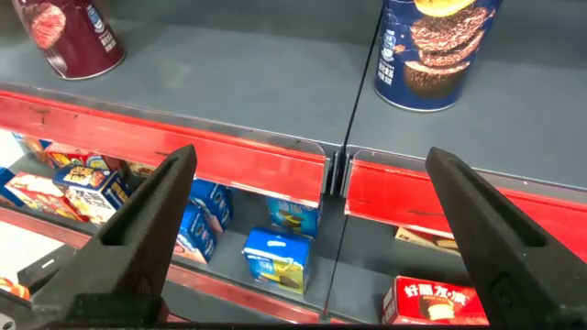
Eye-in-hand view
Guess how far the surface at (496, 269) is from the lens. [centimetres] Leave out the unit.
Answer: 8.2
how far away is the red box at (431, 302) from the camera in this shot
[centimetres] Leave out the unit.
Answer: 42.6
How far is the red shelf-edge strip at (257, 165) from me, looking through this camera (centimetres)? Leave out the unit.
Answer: 22.7
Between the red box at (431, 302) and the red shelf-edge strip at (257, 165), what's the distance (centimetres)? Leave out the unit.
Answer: 35.9
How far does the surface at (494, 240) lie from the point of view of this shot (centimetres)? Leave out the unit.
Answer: 8.2
